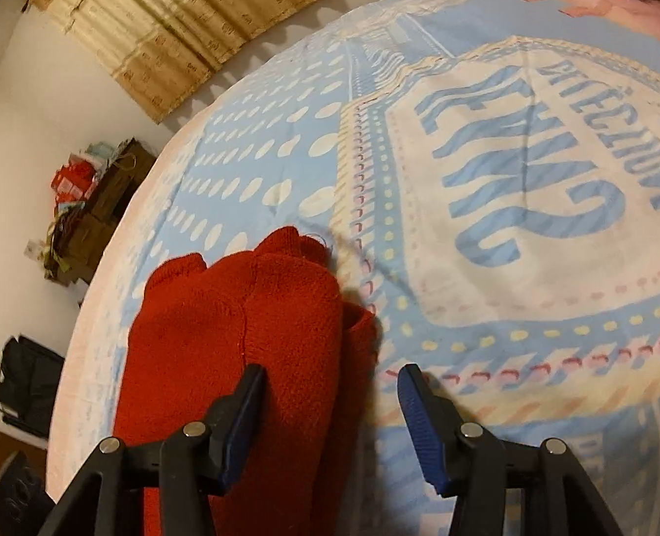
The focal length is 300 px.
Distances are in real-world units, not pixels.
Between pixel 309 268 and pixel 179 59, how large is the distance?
2071 mm

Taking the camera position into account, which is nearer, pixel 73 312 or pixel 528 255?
pixel 528 255

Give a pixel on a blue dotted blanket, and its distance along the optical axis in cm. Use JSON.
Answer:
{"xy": [548, 161], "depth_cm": 11.5}

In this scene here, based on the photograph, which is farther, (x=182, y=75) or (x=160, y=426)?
(x=182, y=75)

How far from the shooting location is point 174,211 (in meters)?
0.411

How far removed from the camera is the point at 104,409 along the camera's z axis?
252mm

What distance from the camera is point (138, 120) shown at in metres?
1.770

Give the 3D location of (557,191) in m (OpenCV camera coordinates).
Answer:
(0.104, -0.038, 0.106)

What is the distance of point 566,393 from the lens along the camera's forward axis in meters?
0.070

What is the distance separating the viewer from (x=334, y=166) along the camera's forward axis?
0.211 metres

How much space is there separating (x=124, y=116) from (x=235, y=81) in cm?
96.2

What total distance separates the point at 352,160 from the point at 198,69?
1.958 m

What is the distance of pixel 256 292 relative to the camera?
0.471 ft

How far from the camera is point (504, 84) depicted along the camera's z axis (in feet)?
0.518

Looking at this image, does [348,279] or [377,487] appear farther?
[348,279]

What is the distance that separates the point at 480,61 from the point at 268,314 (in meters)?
0.257

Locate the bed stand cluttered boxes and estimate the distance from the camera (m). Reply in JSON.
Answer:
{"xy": [96, 200], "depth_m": 1.526}

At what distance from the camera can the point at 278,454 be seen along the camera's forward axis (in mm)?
91

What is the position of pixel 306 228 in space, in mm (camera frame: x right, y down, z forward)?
(-15, -25, 190)
